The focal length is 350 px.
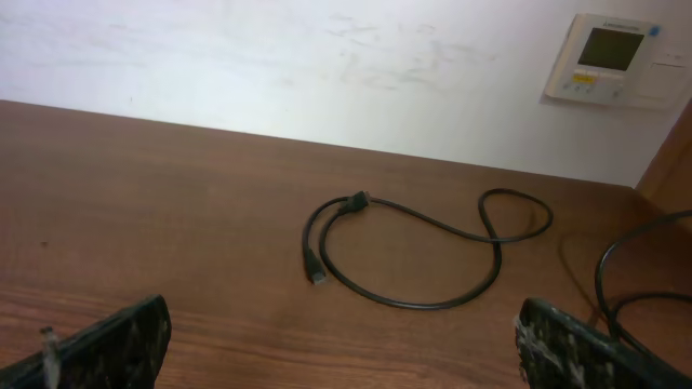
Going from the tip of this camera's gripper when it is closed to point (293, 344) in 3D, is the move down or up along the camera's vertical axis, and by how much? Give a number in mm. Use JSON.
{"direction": "down", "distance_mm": 84}

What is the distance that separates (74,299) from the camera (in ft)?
0.92

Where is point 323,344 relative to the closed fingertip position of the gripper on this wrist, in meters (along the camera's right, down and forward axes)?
(-0.015, 0.086, 0.184)

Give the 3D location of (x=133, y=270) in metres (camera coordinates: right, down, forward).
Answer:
(-0.190, 0.070, 0.316)

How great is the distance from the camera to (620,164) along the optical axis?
634 millimetres

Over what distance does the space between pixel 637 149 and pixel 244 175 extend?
67.5 centimetres

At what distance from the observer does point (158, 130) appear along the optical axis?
58.0cm

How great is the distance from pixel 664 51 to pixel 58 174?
2.849ft

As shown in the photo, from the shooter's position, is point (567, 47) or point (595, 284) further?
point (567, 47)

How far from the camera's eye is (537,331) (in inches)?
3.36

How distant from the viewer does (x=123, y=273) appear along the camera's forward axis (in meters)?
0.31

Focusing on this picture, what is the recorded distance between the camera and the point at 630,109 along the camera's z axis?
22.91 inches

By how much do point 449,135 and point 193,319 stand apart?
1.623 feet

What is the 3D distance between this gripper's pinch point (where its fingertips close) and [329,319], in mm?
219

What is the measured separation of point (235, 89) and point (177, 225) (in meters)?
0.29

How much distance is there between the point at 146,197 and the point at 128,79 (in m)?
0.28

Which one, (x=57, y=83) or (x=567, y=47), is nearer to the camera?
(x=567, y=47)

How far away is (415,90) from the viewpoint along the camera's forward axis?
1.886ft

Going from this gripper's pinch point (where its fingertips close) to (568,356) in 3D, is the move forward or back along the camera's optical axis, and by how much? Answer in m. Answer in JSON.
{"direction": "back", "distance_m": 0.020}

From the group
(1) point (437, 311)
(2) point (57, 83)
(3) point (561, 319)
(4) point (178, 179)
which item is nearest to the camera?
(3) point (561, 319)

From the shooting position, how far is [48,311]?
269 millimetres

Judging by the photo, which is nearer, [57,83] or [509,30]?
[509,30]

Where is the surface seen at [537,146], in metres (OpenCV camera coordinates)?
(0.345, -0.083, 0.619)

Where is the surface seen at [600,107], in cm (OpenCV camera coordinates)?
(43.1, -14.3, 58.2)

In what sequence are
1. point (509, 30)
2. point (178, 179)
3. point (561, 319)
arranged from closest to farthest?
point (561, 319) < point (178, 179) < point (509, 30)

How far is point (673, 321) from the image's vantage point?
0.36m

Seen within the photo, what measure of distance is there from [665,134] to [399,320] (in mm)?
625
